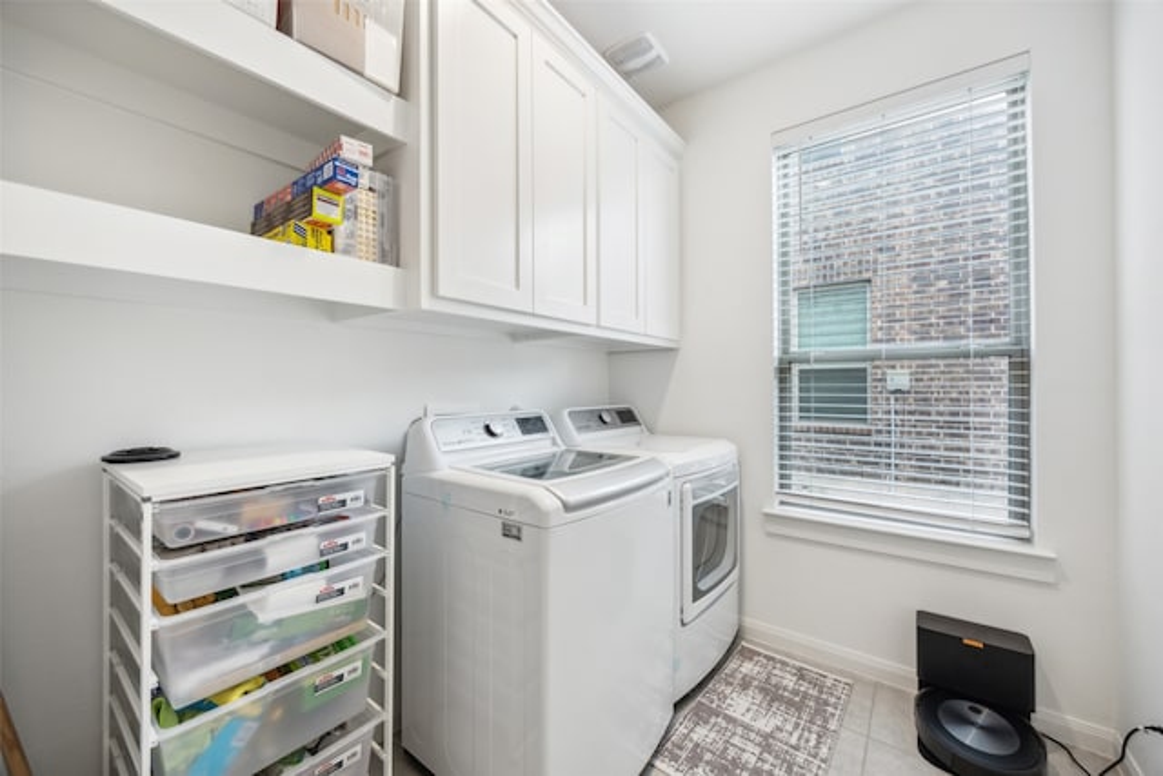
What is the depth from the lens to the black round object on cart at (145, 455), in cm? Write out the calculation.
Opposite edges: (100, 459), (180, 452)
True size across the view ≈ 18.6 cm
Apparent size = √((180 − 100)² + (459 − 452)²) = 80 px
Focal length ≈ 460 px
Depth = focal length × true size / apparent size = 460 × 18.6 / 80 = 107.0 cm
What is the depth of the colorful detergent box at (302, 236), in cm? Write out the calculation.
Opposite edges: (262, 234), (333, 249)
True size across the view ≈ 18.0 cm
Apparent size = √((333 − 262)² + (249 − 234)²) = 73 px
Depth = focal length × true size / apparent size = 460 × 18.0 / 73 = 113.4 cm
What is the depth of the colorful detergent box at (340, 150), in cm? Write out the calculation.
Opposite edges: (309, 164), (374, 161)
True size across the view ≈ 16.2 cm
Apparent size = √((374 − 309)² + (164 − 161)²) = 65 px
Depth = focal length × true size / apparent size = 460 × 16.2 / 65 = 114.6 cm
